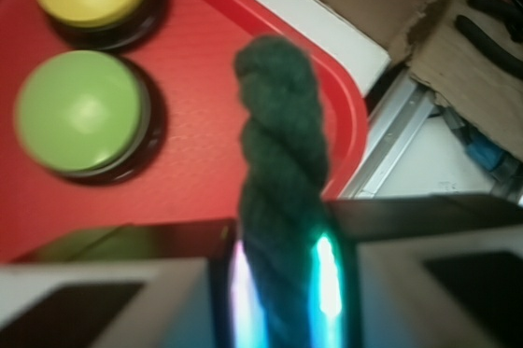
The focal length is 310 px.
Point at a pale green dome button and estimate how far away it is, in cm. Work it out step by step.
Position in the image: (79, 113)
Edges: (35, 160), (128, 68)
Apparent size = sqrt((128 - 35)**2 + (160 - 68)**2) = 131 px
True size ~ 7.3 cm
Depth = focal length * true size / apparent size = 310 * 7.3 / 131 = 17.3 cm
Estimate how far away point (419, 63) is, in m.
0.213
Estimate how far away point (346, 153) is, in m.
0.196
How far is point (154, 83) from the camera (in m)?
0.208
